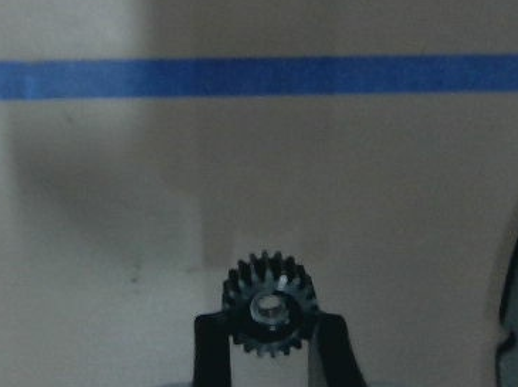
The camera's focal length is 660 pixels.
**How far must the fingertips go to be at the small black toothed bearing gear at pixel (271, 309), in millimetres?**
About 15 millimetres.

